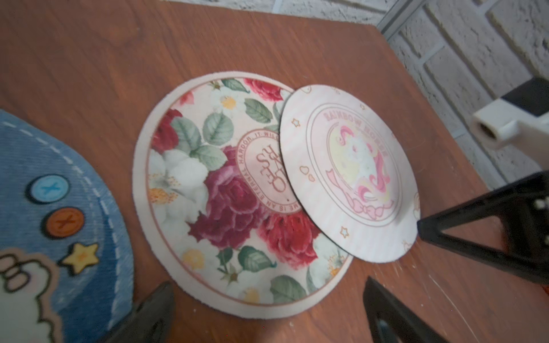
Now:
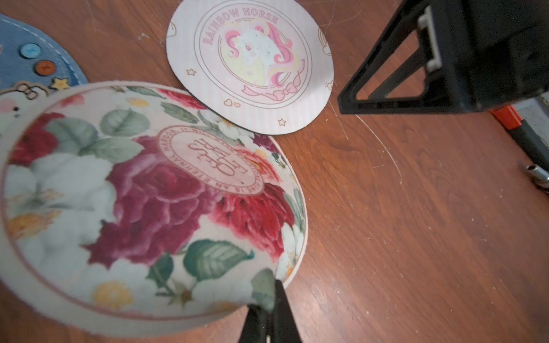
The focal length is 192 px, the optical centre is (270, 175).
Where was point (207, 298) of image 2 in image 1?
moved
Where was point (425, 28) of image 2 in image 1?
moved
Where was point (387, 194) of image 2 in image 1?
out of view
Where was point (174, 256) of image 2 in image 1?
moved
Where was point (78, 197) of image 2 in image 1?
moved
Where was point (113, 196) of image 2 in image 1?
moved
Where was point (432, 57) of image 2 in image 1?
moved
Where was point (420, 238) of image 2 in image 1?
out of view
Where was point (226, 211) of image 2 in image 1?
moved
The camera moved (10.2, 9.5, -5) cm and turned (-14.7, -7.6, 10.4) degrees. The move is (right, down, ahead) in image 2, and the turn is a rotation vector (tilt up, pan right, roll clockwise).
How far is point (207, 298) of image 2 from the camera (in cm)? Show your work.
In image 1: it moved, so can't triangulate
Estimated depth ≈ 6.8 cm
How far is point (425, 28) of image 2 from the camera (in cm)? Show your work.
In image 1: it moved, so can't triangulate
Estimated depth ≈ 9.6 cm
